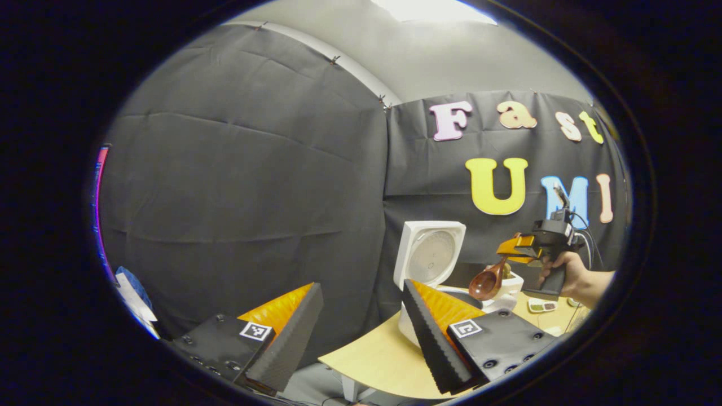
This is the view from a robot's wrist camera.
Depth to the white rice cooker at [428, 257], please.
(1) 0.771 metres
(2) 0.223 metres
(3) 0.510 metres
(4) 0.338 metres
3
Depth to point [437, 320], please.
(1) 0.017 metres
(2) 0.036 metres
(3) 0.171 metres
(4) 0.079 metres
4
Depth to point [509, 255], please.
(1) 0.309 metres
(2) 0.547 metres
1
Depth to point [286, 176], please.
(1) 0.603 metres
(2) 0.425 metres
1
